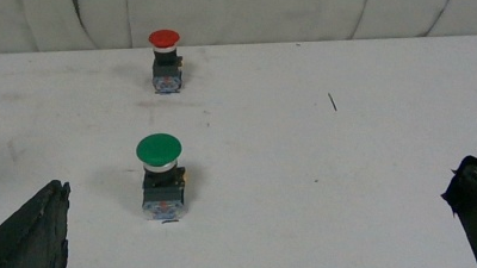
Say which is nearer to the lens: the red button at <162, 39> or the green button at <158, 150>.

For the red button at <162, 39> versus the green button at <158, 150>, closer to the camera is the green button.

Is the green button at <158, 150> more than 0.09 m wide, edge to edge? Answer yes or no.

no

